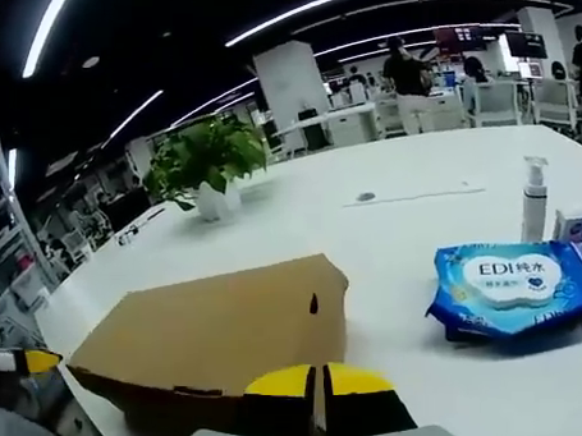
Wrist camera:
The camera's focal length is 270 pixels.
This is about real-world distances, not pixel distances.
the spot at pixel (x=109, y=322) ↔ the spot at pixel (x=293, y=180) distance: 70.7 cm
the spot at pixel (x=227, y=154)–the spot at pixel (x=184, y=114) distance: 605.7 cm
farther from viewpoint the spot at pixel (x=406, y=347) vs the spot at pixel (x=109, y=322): the spot at pixel (x=109, y=322)
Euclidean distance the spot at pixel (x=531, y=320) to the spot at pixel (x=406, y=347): 12.2 cm
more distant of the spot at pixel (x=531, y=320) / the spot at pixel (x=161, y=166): the spot at pixel (x=161, y=166)
